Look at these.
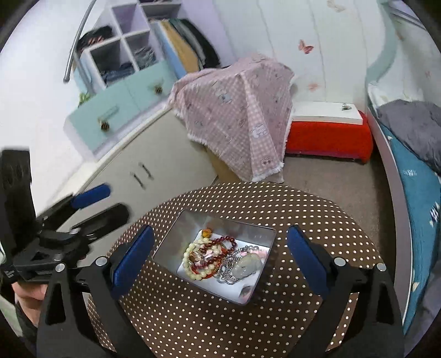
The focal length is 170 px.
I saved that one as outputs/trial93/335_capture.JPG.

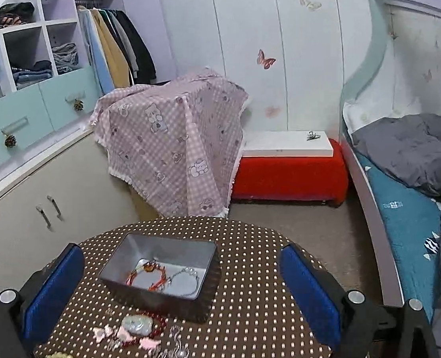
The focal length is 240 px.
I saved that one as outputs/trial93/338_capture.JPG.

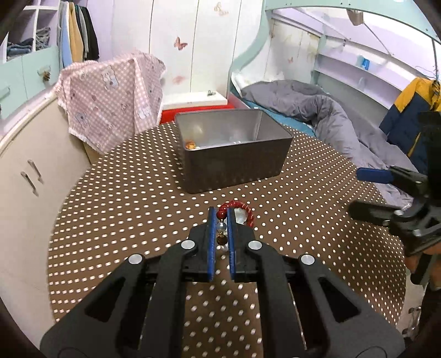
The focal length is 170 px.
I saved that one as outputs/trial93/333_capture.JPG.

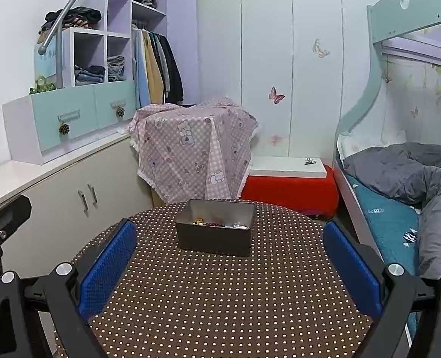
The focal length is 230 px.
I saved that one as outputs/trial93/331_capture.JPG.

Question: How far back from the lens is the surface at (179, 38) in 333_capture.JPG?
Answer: 1.125 m

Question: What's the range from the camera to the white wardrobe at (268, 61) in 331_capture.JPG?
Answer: 1.570 m

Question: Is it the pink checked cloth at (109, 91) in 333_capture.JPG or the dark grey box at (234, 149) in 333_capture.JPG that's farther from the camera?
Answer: the pink checked cloth

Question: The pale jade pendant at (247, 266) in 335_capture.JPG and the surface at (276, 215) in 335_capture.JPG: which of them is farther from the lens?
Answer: the surface at (276, 215) in 335_capture.JPG

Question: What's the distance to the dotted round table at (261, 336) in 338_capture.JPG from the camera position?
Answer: 0.256 m

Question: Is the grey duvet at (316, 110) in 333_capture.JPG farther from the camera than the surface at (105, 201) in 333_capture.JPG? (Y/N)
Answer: Y

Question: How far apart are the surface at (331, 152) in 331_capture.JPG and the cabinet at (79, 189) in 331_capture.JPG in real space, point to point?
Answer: 1.743 m

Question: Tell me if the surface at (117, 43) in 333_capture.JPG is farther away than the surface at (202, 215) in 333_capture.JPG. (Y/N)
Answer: Y

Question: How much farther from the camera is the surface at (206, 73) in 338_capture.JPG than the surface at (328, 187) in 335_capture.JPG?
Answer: 0.397 m

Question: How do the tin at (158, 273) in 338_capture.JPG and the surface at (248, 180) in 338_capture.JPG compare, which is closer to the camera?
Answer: the tin at (158, 273) in 338_capture.JPG

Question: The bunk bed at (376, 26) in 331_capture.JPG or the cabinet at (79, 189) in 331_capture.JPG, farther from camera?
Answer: the bunk bed

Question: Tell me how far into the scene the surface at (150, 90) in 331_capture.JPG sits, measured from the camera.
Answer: 1.337 m

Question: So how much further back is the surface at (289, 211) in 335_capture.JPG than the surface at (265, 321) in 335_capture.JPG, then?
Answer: 0.108 m

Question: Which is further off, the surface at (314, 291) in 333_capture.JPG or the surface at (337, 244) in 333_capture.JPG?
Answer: the surface at (337, 244) in 333_capture.JPG

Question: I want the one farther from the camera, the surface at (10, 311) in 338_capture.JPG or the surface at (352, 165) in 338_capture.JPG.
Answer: the surface at (352, 165) in 338_capture.JPG

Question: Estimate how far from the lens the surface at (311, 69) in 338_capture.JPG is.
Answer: 1.383 m

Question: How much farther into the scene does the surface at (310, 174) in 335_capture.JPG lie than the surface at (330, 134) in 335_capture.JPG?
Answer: 0.159 m

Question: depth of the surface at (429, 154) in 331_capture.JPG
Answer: 1.087 m

